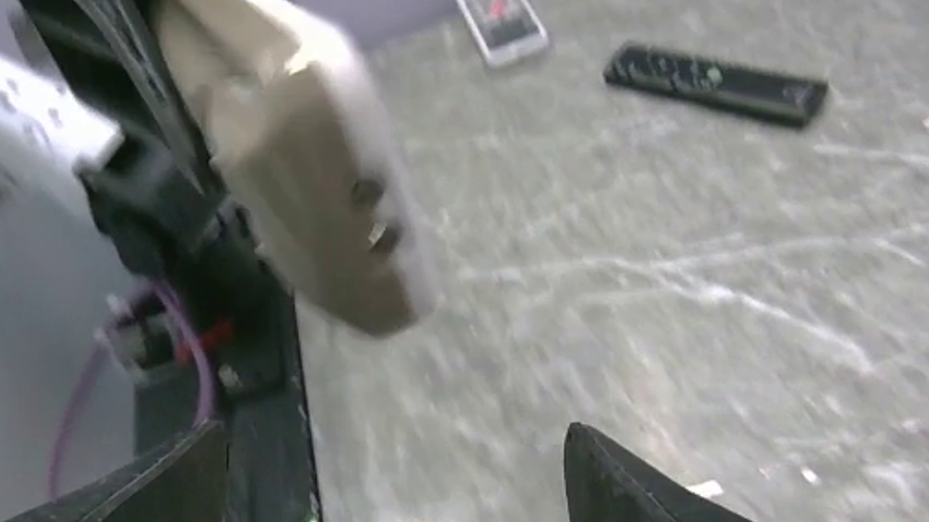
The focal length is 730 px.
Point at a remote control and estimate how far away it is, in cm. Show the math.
Location: (780, 98)
Opposite edges: (608, 64), (822, 106)
Apparent size = √((822 − 608)² + (106 − 64)²) = 218 px
Actual size ≈ 15.4 cm
Depth = focal length × actual size / apparent size = 730 × 15.4 / 218 = 51.6 cm
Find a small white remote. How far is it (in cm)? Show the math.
Location: (505, 28)
Opposite edges: (470, 28), (527, 2)
Apparent size = √((527 − 470)² + (28 − 2)²) = 63 px
Actual size ≈ 5.4 cm
Depth = focal length × actual size / apparent size = 730 × 5.4 / 63 = 62.6 cm
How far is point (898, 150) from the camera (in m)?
0.446
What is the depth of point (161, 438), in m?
0.491
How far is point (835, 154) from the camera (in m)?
0.459
